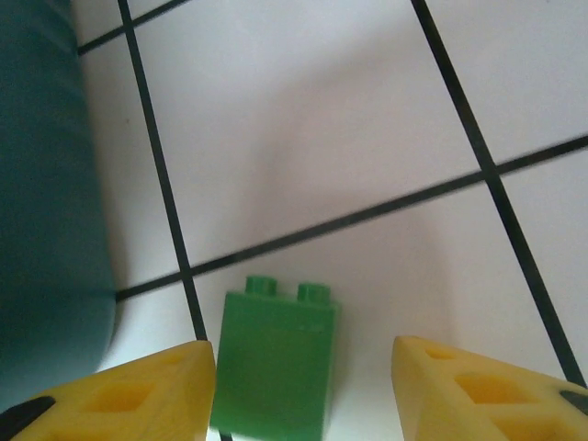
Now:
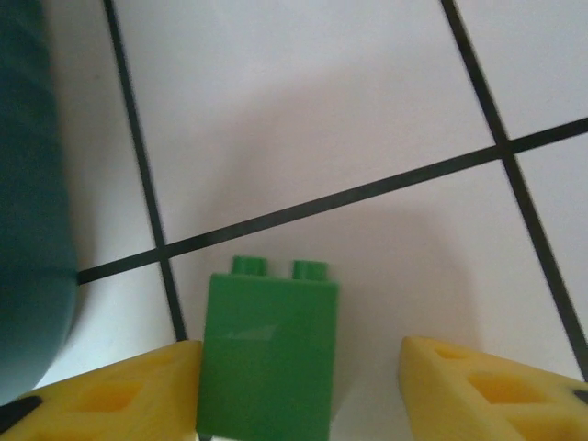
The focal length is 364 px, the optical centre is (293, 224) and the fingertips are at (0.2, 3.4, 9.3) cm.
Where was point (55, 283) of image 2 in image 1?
[97, 303]
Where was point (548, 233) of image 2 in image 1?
[531, 251]
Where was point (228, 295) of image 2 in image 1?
[241, 313]
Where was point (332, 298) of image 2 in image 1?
[331, 319]
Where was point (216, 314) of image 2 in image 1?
[230, 330]
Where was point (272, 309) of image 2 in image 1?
[278, 325]
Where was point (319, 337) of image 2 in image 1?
[319, 350]
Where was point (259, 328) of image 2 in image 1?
[267, 342]
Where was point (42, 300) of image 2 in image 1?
[87, 319]
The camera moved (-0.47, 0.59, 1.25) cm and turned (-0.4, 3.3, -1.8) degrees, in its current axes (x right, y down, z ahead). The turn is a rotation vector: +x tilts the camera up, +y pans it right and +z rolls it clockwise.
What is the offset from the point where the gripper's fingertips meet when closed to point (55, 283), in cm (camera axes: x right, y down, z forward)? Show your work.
In image 1: (97, 303)
Lens distortion: small
Without the rotation = (97, 303) rotated by (0.4, -3.3, 1.8) degrees = (67, 296)
Parallax in y = 296 − 283 = 13 px
Pixels from centre = 296 − 224 = 72 px
Depth = (focal length × move down − pixels from centre × move ahead) ÷ parallax = (364 × 0.59 − 72 × 1.25) ÷ 13 = (214.76 − 90) ÷ 13 = 124.76 ÷ 13 = 9.6 cm
Right of the camera = (x − centre x) × depth ÷ focal length = (55 − 293) × 9.6 ÷ 364 = -6.3 cm
Down from the camera = (y − centre y) × depth ÷ focal length = (283 − 224) × 9.6 ÷ 364 = 1.6 cm
Offset = (right, down, depth) − fingertips = (-6.3, 1.6, 9.6) − (0.2, 3.4, 9.3) = (-6.5, -1.8, 0.3) cm
Would the fingertips close on that exact spot? no
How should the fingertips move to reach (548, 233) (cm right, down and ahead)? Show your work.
In image 1: (531, 251)
Lens distortion: small
Without the rotation = (531, 251) rotated by (0.4, -3.3, 1.8) degrees = (501, 254)
Parallax in x = 501 − 548 = -47 px
Pixels from centre = 501 − 293 = 208 px
Depth = (focal length × move right − pixels from centre × move ahead) ÷ parallax = (364 × (-0.47) − 208 × 1.25) ÷ (-47) = (-171.08 − 260) ÷ (-47) = -431.08 ÷ (-47) = 9.2 cm
Right of the camera = (x − centre x) × depth ÷ focal length = (548 − 293) × 9.2 ÷ 364 = 6.4 cm
Down from the camera = (y − centre y) × depth ÷ focal length = (233 − 224) × 9.2 ÷ 364 = 0.2 cm
Offset = (right, down, depth) − fingertips = (6.4, 0.2, 9.2) − (0.2, 3.4, 9.3) = (6.2, -3.2, -0.1) cm
Would the fingertips close on that exact spot? no
